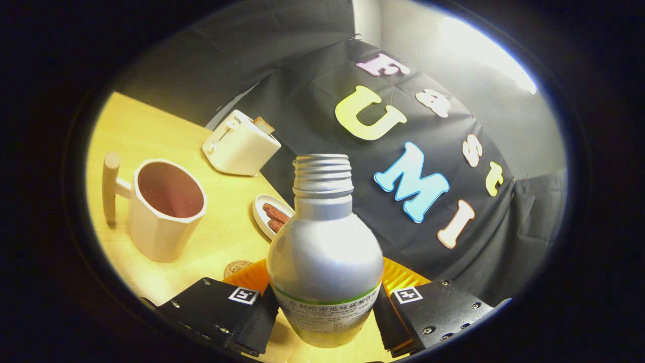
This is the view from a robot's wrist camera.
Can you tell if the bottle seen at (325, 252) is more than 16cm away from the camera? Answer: No.
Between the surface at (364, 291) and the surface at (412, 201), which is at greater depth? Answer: surface at (412, 201)
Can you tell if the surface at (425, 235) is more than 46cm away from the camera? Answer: Yes.
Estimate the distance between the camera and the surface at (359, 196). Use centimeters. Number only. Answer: 67.8
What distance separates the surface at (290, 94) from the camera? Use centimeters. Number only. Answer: 72.4
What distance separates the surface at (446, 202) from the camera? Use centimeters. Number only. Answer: 65.4
